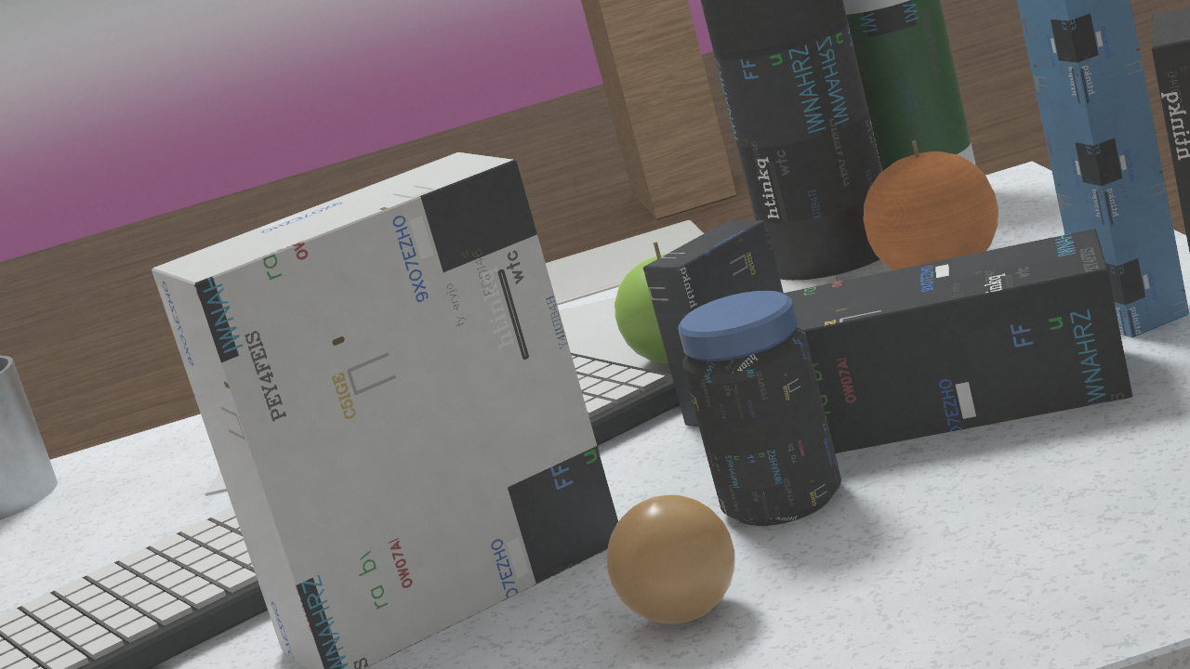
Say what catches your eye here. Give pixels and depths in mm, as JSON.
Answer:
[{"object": "jar", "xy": [759, 408], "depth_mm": 968}]

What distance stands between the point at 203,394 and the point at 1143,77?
50.5cm

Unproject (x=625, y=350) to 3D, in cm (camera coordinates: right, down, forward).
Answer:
(1.9, 1.0, 130.4)

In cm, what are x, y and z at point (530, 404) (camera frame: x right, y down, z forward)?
(-3.1, 3.3, 98.5)

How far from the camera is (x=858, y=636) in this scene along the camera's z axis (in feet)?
2.83

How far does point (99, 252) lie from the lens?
17.865ft

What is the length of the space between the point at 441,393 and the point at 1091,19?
386mm

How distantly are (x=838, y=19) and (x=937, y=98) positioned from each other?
4.32 inches

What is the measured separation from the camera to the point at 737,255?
44.72 inches

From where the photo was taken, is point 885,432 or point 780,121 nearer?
point 885,432

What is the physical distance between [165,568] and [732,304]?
34.1cm

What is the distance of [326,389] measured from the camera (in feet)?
3.06

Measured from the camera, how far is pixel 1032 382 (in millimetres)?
1029

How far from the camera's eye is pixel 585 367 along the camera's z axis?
4.058 ft

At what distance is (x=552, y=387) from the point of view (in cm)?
98.9

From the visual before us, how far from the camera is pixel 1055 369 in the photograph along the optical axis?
40.36 inches

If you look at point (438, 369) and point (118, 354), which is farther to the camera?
point (118, 354)

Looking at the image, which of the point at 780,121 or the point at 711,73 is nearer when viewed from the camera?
the point at 780,121
